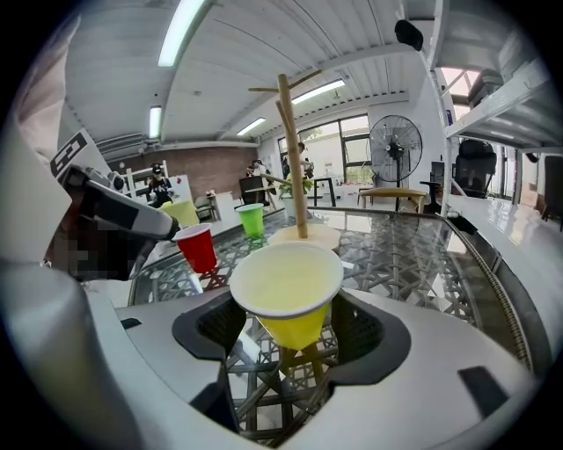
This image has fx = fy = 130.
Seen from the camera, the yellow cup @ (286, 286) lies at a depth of 0.07 metres.
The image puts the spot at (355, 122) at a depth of 3.12 metres.
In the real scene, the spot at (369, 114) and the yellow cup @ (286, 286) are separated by 4.53 metres, point to point.
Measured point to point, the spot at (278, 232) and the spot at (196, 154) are 5.24 metres apart.
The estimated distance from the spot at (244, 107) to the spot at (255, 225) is 3.95 metres.
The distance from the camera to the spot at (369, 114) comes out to 2.66 metres.
